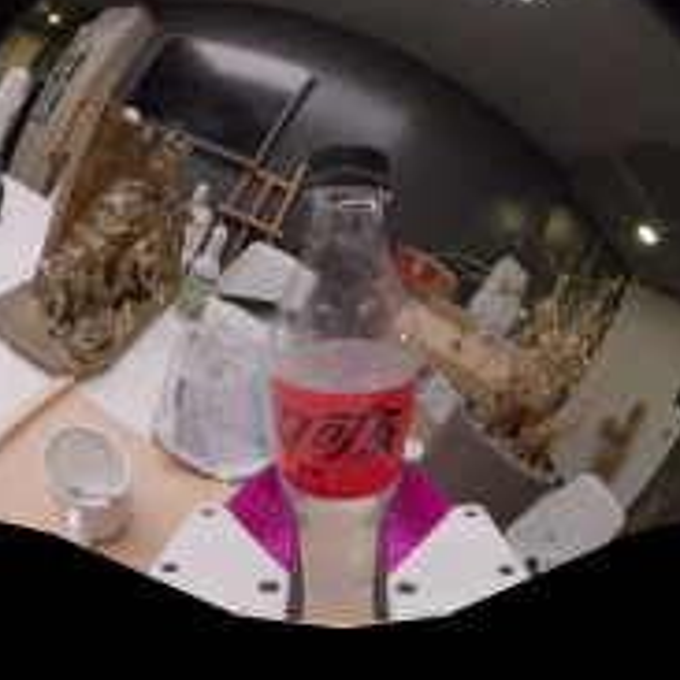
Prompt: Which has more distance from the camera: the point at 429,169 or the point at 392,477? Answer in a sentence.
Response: Comparing the point at 392,477 with the point at 429,169, the object at greater depth is the point at 429,169.

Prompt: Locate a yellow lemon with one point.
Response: No yellow lemon in view, so I can't say.

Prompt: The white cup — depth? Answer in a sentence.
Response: Looking through the camera, the white cup is about 225 mm away.

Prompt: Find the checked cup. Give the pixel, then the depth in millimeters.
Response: I'd need a view that shows the checked cup, and this one doesn't.

